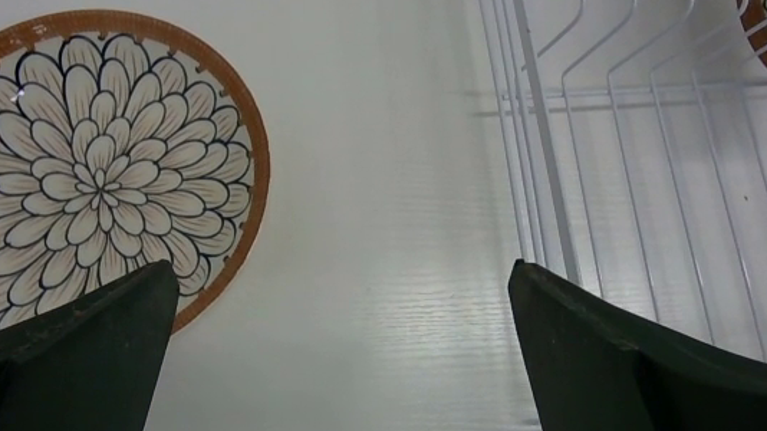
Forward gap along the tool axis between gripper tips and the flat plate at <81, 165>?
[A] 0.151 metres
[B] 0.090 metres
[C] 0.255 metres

A

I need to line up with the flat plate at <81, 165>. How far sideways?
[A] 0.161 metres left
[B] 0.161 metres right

A

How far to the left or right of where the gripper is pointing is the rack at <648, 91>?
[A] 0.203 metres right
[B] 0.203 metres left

A

